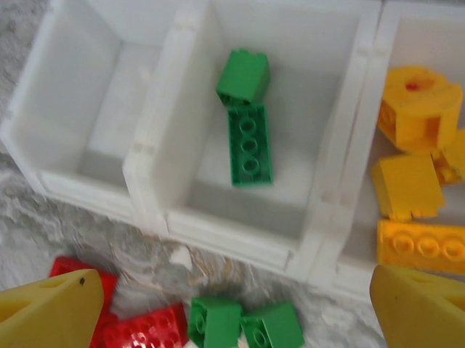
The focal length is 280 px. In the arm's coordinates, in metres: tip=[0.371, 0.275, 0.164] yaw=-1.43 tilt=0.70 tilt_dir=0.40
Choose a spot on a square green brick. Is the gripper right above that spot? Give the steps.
Square green brick: at (272, 326)
Going straight down, the gripper lands at: (268, 259)
Offset right in the picture ≈ -0.001 m
Offset up in the picture ≈ -0.046 m
Picture right, in the arm's axes = (cos(yaw), sin(yaw)) = (cos(-1.43), sin(-1.43)) = (0.140, -0.990)
Picture up, in the arm's axes = (-sin(yaw), cos(yaw)) = (0.990, 0.140)
Move = offset right × picture right + offset up × picture up = -0.001 × (0.140, -0.990) + (-0.046) × (0.990, 0.140) = (-0.046, -0.005) m
Target = tip + move = (0.371, 0.275) + (-0.046, -0.005) = (0.325, 0.270) m
Distance to move = √((-0.046)² + (-0.005)²) = 0.046 m
Lined up (within 0.02 m)? 0.046 ≥ 0.02, so no
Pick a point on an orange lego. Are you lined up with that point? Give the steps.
Orange lego: at (420, 103)
Going straight down, the gripper lands at: (268, 259)
Offset right in the picture ≈ 0.101 m
Offset up in the picture ≈ 0.094 m
Picture right, in the arm's axes = (cos(yaw), sin(yaw)) = (cos(-1.43), sin(-1.43)) = (0.140, -0.990)
Picture up, in the arm's axes = (-sin(yaw), cos(yaw)) = (0.990, 0.140)
Move = offset right × picture right + offset up × picture up = 0.101 × (0.140, -0.990) + 0.094 × (0.990, 0.140) = (0.107, -0.087) m
Target = tip + move = (0.371, 0.275) + (0.107, -0.087) = (0.478, 0.188) m
Distance to move = √(0.107² + (-0.087)²) = 0.138 m
Lined up (within 0.02 m)? 0.138 ≥ 0.02, so no
